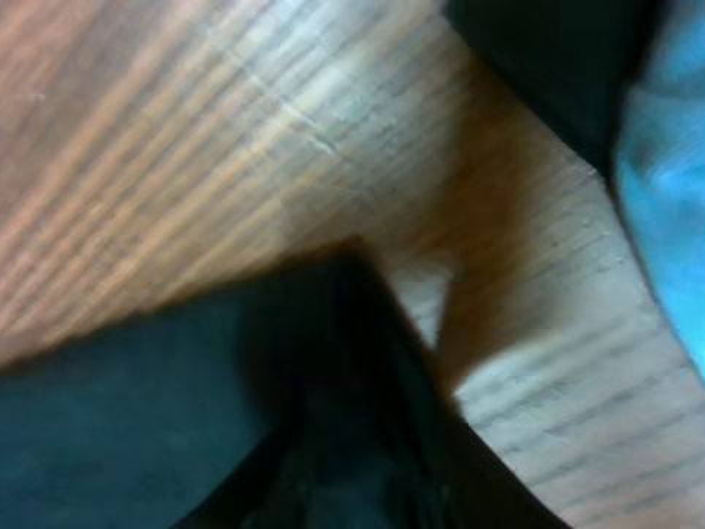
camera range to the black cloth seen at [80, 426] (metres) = 0.125
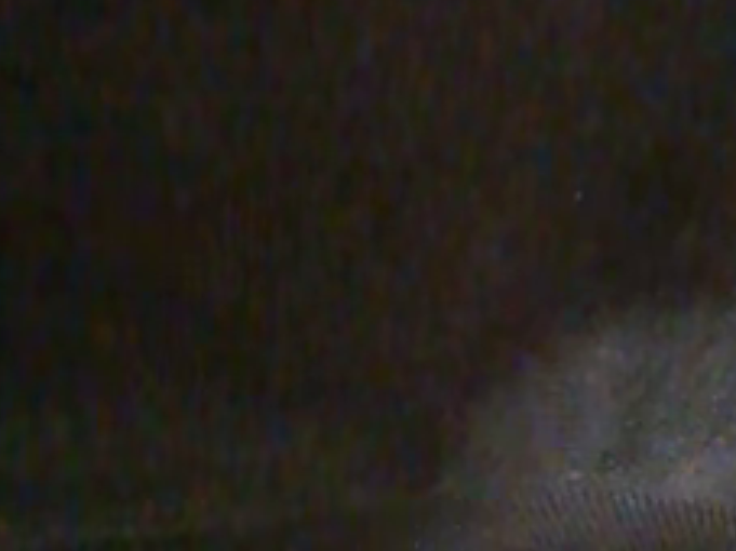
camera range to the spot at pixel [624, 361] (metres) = 0.081
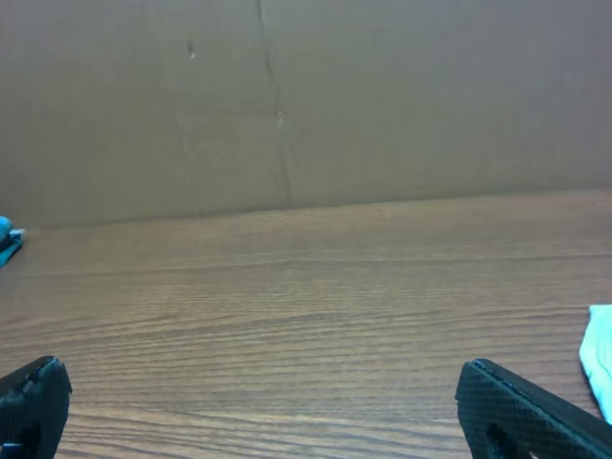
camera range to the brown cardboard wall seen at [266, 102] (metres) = 0.580
